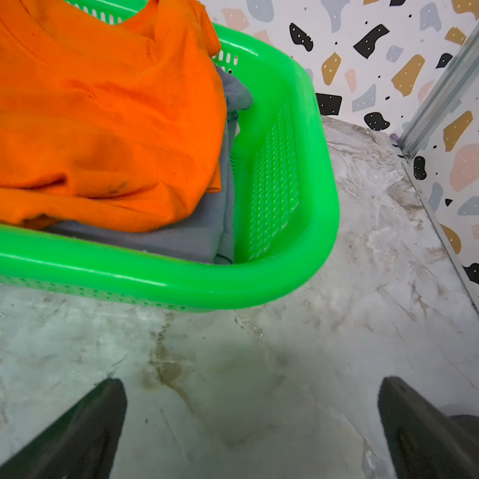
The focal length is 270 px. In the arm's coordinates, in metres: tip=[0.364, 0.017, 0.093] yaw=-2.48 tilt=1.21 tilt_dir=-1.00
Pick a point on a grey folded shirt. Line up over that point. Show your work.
Grey folded shirt: at (174, 243)
Spot straight below the gripper: (223, 430)
Offset right in the picture: about -0.041 m
Offset up in the picture: about 0.063 m
Picture right, in the arm's axes = (cos(yaw), sin(yaw)) = (cos(-2.48), sin(-2.48)) = (-0.789, -0.614)
Picture up, in the arm's axes = (-sin(yaw), cos(yaw)) = (0.614, -0.789)
Move = offset right * picture right + offset up * picture up = -0.041 * (-0.789, -0.614) + 0.063 * (0.614, -0.789) = (0.071, -0.025) m
New position = tip + move = (0.364, 0.017) + (0.071, -0.025) = (0.435, -0.008) m
Length of the move = sqrt(0.071^2 + (-0.025)^2) = 0.075 m
Lined up before the move (within 0.02 m)? 0.075 >= 0.02, so no
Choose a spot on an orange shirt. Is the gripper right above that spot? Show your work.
Orange shirt: at (42, 104)
Spot straight below the gripper: (223, 430)
Offset right in the picture: about -0.137 m
Offset up in the picture: about 0.140 m
Picture right, in the arm's axes = (cos(yaw), sin(yaw)) = (cos(-2.48), sin(-2.48)) = (-0.789, -0.614)
Picture up, in the arm's axes = (-sin(yaw), cos(yaw)) = (0.614, -0.789)
Move = offset right * picture right + offset up * picture up = -0.137 * (-0.789, -0.614) + 0.140 * (0.614, -0.789) = (0.194, -0.026) m
New position = tip + move = (0.364, 0.017) + (0.194, -0.026) = (0.558, -0.009) m
Length of the move = sqrt(0.194^2 + (-0.026)^2) = 0.196 m
Lined up (within 0.02 m)? 0.196 >= 0.02, so no
